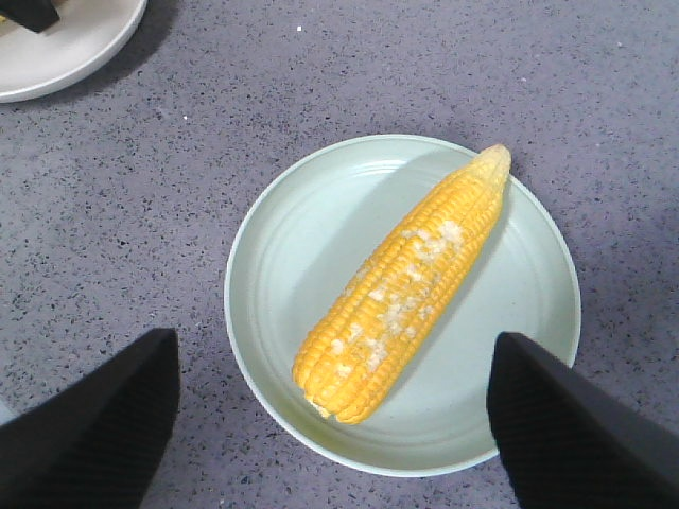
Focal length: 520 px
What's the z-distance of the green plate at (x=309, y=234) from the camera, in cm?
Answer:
roughly 31.7 centimetres
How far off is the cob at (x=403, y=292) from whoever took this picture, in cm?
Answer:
roughly 25.7 centimetres
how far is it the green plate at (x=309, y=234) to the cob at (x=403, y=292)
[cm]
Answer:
roughly 8.3 centimetres
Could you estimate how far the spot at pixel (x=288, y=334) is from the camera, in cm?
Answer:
roughly 29.5 centimetres
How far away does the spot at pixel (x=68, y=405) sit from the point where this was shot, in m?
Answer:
roughly 0.082 metres
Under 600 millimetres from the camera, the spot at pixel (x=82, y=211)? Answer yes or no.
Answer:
yes
